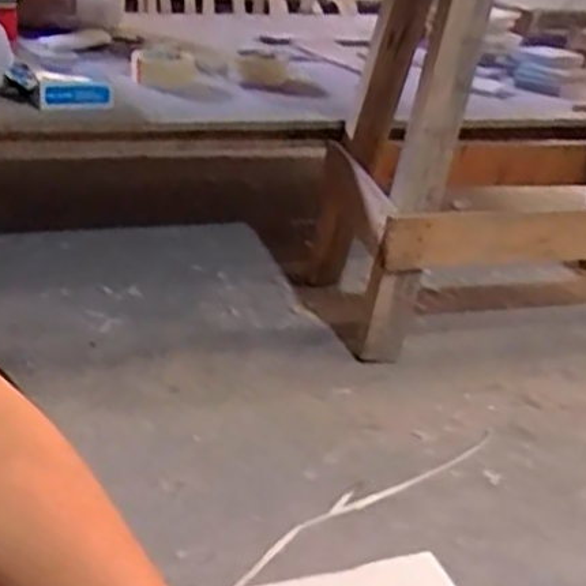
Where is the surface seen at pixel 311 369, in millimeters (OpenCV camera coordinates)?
(27, 114, 1338)

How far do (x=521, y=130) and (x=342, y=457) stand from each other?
76.6cm

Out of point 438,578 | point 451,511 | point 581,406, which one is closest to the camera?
point 438,578

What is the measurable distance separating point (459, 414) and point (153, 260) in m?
0.67

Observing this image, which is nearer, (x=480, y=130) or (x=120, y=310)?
(x=120, y=310)

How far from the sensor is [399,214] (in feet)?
4.16

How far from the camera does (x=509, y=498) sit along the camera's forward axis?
3.623ft

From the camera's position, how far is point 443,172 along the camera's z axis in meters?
1.29

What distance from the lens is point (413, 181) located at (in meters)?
1.32

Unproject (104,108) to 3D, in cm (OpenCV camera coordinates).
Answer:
(-30.1, -29.4, 143.0)

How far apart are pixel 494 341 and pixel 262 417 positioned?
48.8 cm

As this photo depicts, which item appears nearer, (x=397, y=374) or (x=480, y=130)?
(x=397, y=374)

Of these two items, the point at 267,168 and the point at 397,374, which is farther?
the point at 267,168

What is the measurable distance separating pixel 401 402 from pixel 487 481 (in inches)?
6.68

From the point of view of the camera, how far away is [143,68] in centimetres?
169.9

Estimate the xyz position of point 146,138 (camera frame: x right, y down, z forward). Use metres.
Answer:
(-0.215, -0.227, 1.317)

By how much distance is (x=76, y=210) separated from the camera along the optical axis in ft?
6.27

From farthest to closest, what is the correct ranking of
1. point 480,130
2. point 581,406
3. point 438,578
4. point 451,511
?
point 480,130, point 581,406, point 451,511, point 438,578

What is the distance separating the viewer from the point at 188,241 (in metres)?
1.74

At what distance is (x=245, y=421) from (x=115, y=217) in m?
0.86

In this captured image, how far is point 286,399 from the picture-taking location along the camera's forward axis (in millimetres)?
1239

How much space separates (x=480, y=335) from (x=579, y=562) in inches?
22.10

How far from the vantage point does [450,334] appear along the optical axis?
1.50 m
